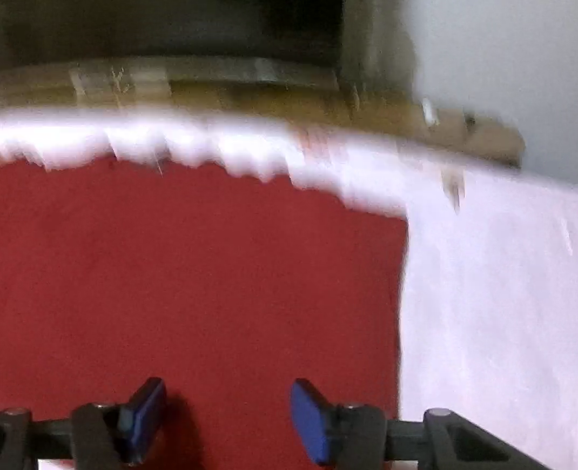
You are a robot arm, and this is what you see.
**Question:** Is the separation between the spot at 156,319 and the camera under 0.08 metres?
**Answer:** No

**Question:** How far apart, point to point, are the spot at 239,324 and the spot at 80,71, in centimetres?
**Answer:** 97.3 centimetres

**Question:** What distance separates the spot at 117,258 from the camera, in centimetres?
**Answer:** 23.2 centimetres

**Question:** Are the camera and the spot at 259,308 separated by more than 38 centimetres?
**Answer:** No

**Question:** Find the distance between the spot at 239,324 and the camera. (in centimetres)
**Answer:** 19.7 centimetres

